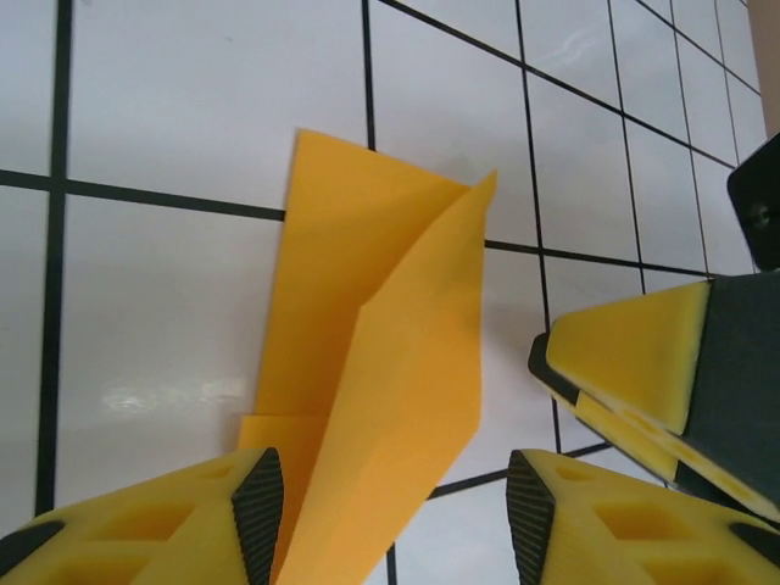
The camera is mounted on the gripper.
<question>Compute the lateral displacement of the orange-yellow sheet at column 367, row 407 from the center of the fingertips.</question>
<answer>0.8 cm left</answer>
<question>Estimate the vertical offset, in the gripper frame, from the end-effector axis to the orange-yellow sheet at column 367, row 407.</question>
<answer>3.2 cm down</answer>
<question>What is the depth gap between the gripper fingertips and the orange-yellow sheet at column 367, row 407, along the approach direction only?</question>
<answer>Approx. 5.8 cm</answer>
